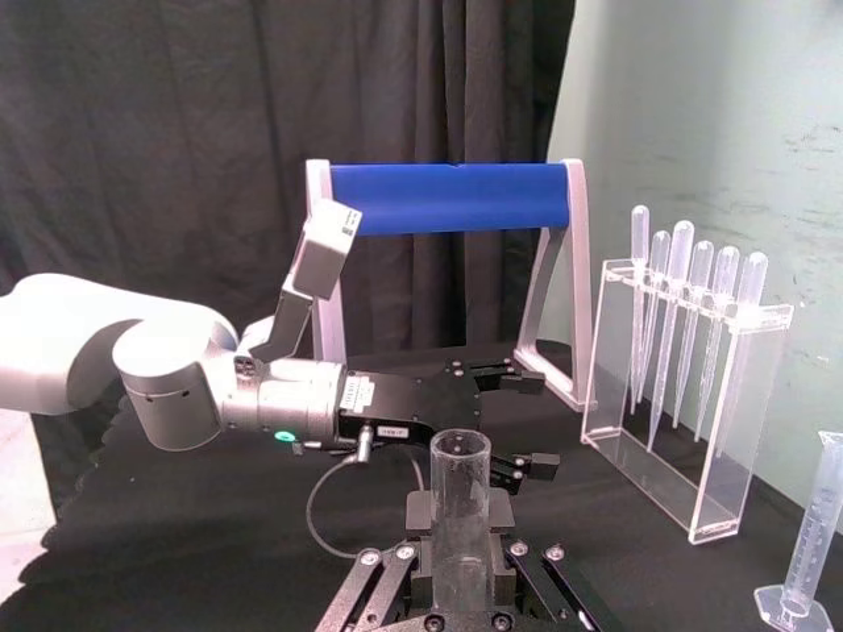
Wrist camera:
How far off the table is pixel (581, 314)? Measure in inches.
Its height is 4.3 inches.
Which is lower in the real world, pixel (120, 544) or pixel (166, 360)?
It's pixel (120, 544).
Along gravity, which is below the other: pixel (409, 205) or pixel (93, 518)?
Pixel (93, 518) is lower.
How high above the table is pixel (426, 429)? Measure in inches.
It's 4.4 inches up.
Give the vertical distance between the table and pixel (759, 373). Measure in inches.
Its height is 5.5 inches.
